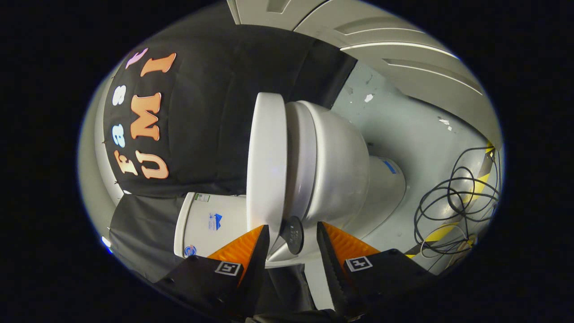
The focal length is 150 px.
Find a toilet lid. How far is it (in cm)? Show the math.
Location: (267, 140)
Endpoints: (247, 170), (286, 172)
Apparent size = sqrt((286 - 247)^2 + (172 - 170)^2) = 39 px
True size ≈ 3.8 cm
Depth = focal length * true size / apparent size = 150 * 3.8 / 39 = 14.6 cm
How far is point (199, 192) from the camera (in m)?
1.205
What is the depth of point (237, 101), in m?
0.765
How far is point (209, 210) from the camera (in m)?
0.498
